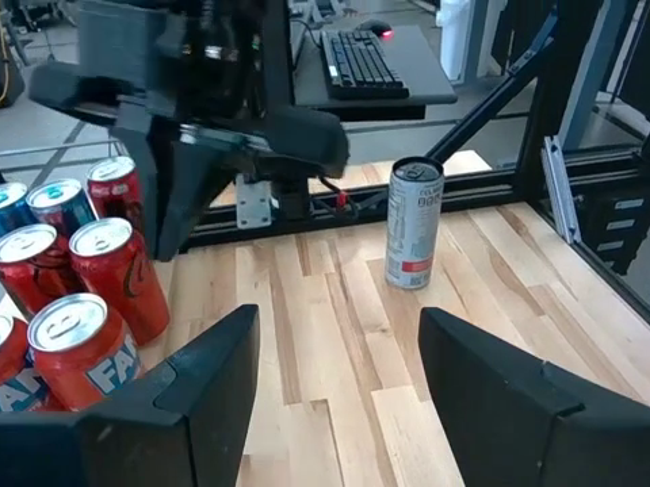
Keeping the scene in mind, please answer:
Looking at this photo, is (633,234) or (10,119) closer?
(633,234)

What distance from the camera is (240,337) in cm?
8.3

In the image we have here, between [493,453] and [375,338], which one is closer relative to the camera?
[493,453]

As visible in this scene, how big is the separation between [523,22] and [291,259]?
3289mm

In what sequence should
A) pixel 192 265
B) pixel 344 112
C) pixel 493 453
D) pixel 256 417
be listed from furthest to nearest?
1. pixel 344 112
2. pixel 192 265
3. pixel 256 417
4. pixel 493 453

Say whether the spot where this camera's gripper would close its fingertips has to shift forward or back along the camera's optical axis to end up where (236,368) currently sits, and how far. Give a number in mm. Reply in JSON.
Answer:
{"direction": "back", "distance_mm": 31}

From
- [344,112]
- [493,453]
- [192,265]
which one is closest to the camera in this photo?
[493,453]

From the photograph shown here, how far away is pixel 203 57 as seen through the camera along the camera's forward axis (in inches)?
7.92

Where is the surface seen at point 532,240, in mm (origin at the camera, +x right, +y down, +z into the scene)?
(285, -4, 619)

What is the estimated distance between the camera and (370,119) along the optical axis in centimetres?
91.3

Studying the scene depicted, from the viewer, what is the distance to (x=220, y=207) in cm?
68.2

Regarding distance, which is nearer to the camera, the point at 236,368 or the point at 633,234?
the point at 236,368

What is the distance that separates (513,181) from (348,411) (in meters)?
0.454

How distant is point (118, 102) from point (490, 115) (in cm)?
49.0

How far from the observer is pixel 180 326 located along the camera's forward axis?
51.2cm

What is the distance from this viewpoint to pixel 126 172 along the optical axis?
47.2 cm

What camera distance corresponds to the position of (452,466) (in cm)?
37.9

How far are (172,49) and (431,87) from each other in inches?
32.86

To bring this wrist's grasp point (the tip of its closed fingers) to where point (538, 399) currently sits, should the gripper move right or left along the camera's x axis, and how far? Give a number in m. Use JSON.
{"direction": "right", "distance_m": 0.026}

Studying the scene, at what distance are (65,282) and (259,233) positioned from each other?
29.5 centimetres

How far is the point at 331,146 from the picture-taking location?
221 mm

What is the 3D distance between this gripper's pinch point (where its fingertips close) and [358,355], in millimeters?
379

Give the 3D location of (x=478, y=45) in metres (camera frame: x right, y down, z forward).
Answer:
(1.138, -1.476, 3.329)

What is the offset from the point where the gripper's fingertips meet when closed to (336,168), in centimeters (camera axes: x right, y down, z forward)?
(0.2, -6.1, 12.9)

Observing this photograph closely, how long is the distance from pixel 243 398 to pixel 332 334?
1.376 feet

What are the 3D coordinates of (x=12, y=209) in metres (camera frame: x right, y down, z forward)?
(-0.306, -0.034, 0.410)

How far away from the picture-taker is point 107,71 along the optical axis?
182 millimetres
